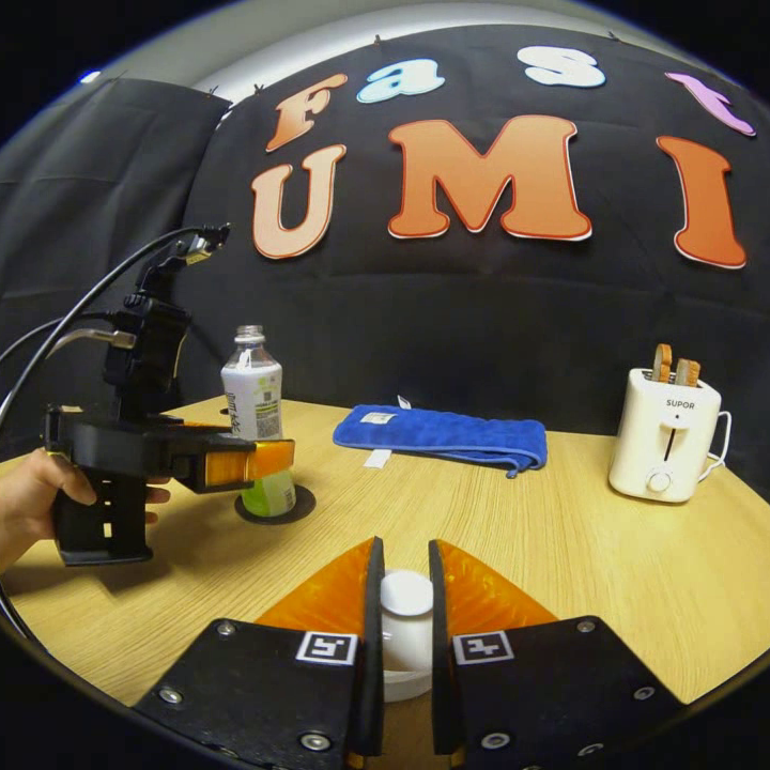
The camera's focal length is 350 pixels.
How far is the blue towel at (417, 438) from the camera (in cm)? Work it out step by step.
Physical span: about 34.4 cm
Opposite edges: (335, 430), (546, 452)
Apparent span = sqrt((546 - 335)^2 + (452 - 430)^2) = 212 px
Distance from the camera = focal length * physical span / apparent span = 350 * 34.4 / 212 = 56.8 cm
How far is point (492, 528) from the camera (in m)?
0.334
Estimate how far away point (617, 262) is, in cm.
43.1
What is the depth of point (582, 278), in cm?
47.3
